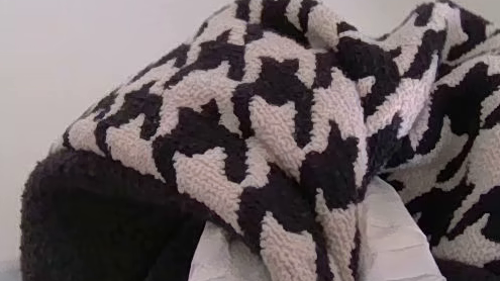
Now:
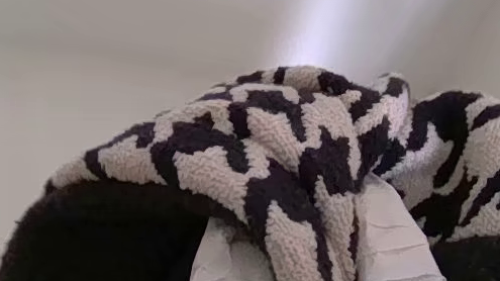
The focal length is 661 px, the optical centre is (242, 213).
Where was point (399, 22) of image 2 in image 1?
out of view
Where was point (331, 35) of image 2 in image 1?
out of view
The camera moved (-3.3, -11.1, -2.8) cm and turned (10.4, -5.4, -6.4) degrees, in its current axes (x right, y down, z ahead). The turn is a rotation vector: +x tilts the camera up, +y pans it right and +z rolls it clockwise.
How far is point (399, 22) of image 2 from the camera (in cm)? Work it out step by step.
Match in image 1: out of view, so can't triangulate
Depth ≈ 80.2 cm
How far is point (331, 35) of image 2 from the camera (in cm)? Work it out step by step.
Match in image 1: out of view, so can't triangulate
Depth ≈ 78.0 cm
